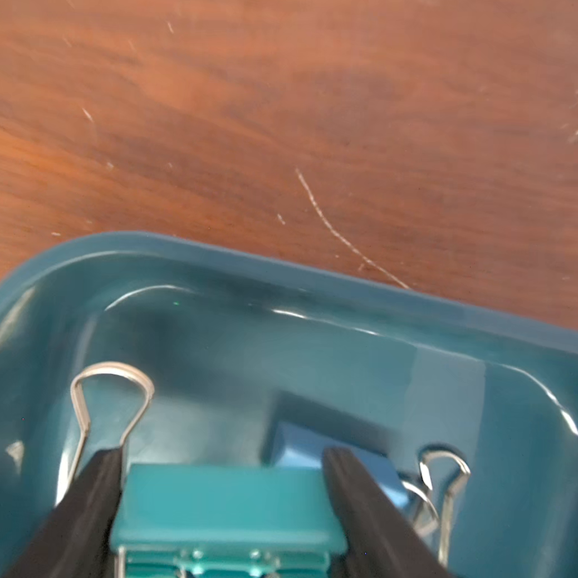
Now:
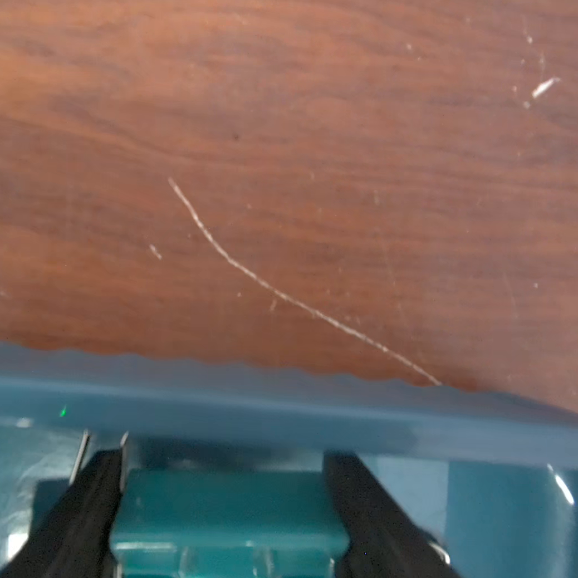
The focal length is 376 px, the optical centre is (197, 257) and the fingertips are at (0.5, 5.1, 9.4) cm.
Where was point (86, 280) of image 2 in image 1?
[231, 233]
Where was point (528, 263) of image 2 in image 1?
[561, 260]
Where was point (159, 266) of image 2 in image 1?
[282, 229]
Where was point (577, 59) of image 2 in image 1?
out of view
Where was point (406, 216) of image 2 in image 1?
[467, 214]
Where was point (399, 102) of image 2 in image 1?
[471, 129]
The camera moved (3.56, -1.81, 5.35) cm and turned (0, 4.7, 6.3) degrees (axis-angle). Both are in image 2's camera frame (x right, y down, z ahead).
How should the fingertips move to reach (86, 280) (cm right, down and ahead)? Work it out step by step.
Same point in image 1: (231, 233)
Lens distortion: small
Without the rotation = (231, 233) rotated by (0, -4.7, -6.3) degrees = (197, 231)
Shift in x = 197 - 86 = 111 px
Pixels from centre = 197 - 197 = 0 px
Depth = (focal length * move right - pixels from centre * move ahead) / shift = (376 * 3.56 - 0 * 5.35) / 111 = (1338.56 - 0) / 111 = 1338.56 / 111 = 12.1 cm
Right of the camera = (x - centre x) * depth / focal length = (86 - 197) * 12.1 / 376 = -3.6 cm
Down from the camera = (y - centre y) * depth / focal length = (280 - 257) * 12.1 / 376 = 0.7 cm
Offset = (right, down, depth) - fingertips = (-3.6, 0.7, 12.1) - (0.5, 5.1, 9.4) = (-4.1, -4.4, 2.7) cm
Between the fingers? no
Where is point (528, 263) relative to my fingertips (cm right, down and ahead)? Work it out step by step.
Same point in image 1: (561, 260)
Lens distortion: small
Without the rotation = (561, 260) rotated by (0, -4.7, -6.3) degrees = (504, 224)
Shift in y = 224 - 263 = -39 px
Pixels from centre = 224 - 257 = -33 px
Depth = (focal length * move down - pixels from centre * move ahead) / shift = (376 * (-1.81) - (-33) * 5.35) / (-39) = (-680.56 - (-176.55)) / (-39) = -504.01 / (-39) = 12.9 cm
Right of the camera = (x - centre x) * depth / focal length = (528 - 197) * 12.9 / 376 = 11.4 cm
Down from the camera = (y - centre y) * depth / focal length = (263 - 257) * 12.9 / 376 = 0.2 cm
Offset = (right, down, depth) - fingertips = (11.4, 0.2, 12.9) - (0.5, 5.1, 9.4) = (10.9, -4.9, 3.5) cm
Between the fingers? no
